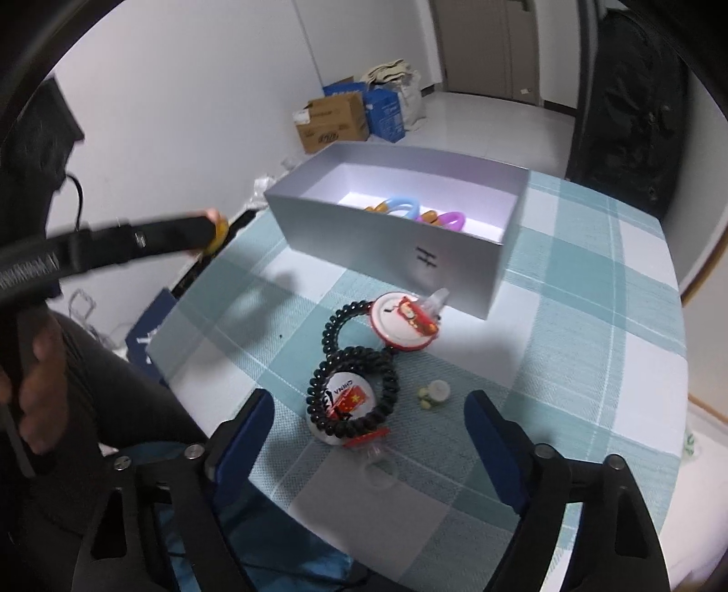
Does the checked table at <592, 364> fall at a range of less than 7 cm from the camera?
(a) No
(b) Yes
(a)
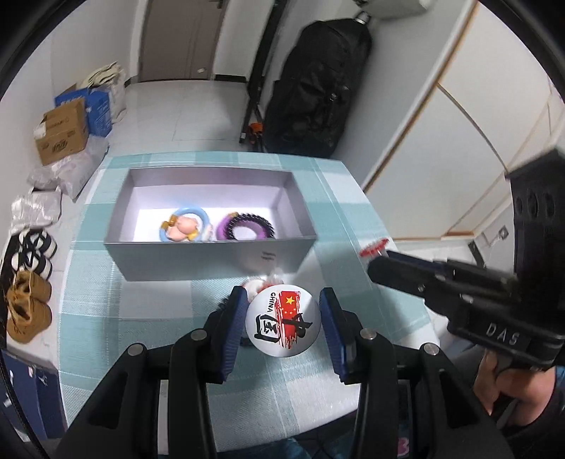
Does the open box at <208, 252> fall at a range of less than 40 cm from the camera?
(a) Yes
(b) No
(a)
